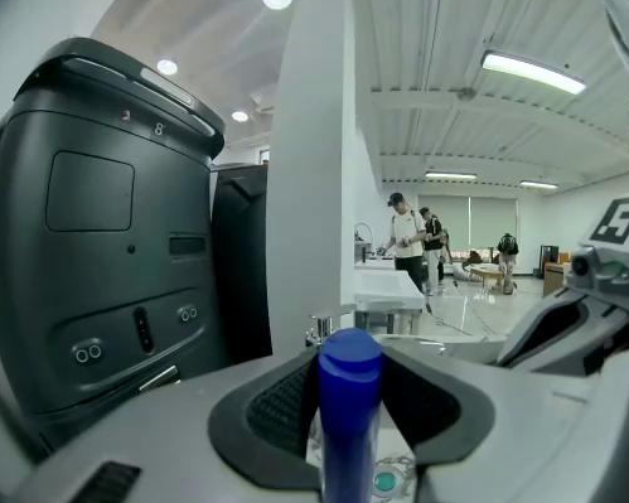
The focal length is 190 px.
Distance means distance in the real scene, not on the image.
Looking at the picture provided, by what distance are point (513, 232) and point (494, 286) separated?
5.406ft

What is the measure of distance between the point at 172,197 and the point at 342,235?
16.54 inches

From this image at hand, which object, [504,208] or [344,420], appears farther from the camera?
[504,208]

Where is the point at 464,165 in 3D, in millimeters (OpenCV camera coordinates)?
(3216, -1931, 3184)

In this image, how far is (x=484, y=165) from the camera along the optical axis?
298.8cm

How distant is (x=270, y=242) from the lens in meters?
0.592

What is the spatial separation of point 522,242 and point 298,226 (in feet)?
18.935

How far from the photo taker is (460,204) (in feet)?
12.370

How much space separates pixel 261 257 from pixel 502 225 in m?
5.508

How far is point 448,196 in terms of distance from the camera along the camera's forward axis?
12.767 ft

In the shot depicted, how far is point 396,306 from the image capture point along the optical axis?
70.0cm

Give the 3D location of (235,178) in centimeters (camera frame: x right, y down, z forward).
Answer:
(-33.5, -30.1, 75.5)

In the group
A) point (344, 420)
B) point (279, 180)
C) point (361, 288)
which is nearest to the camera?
point (344, 420)

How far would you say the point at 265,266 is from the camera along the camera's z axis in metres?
0.727

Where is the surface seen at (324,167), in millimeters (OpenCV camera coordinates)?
(24, -235, 506)

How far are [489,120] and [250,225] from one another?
11.548ft

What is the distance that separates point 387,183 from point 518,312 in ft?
13.139

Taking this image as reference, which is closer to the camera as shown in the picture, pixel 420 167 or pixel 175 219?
pixel 175 219

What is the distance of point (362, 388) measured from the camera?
0.279 feet

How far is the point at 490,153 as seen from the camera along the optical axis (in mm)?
2602

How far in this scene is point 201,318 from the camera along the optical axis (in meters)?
0.454

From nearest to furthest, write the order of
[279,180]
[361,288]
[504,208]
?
1. [279,180]
2. [361,288]
3. [504,208]

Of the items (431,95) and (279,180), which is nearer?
(279,180)
